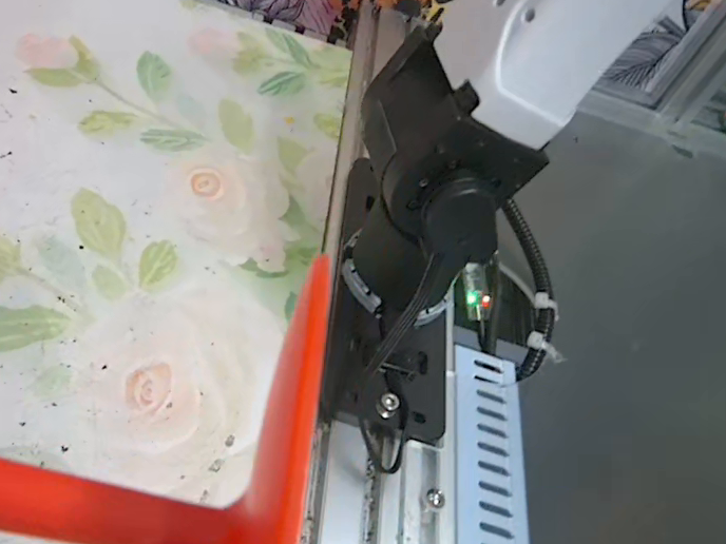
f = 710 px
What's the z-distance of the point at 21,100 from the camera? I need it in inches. ~17.8 inches
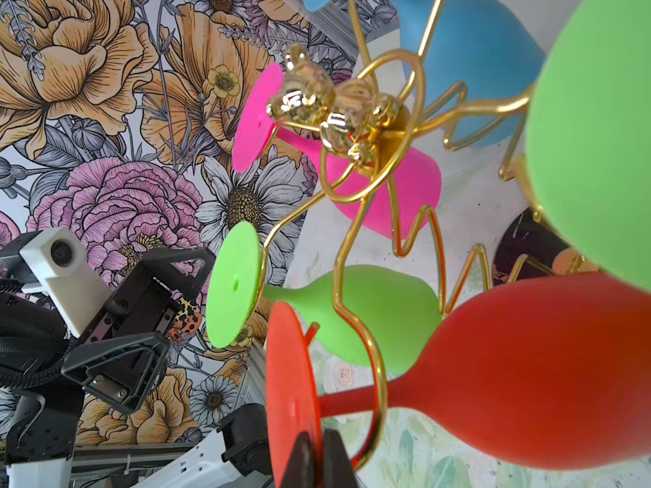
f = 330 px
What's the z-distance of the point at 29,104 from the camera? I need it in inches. ~21.2 inches
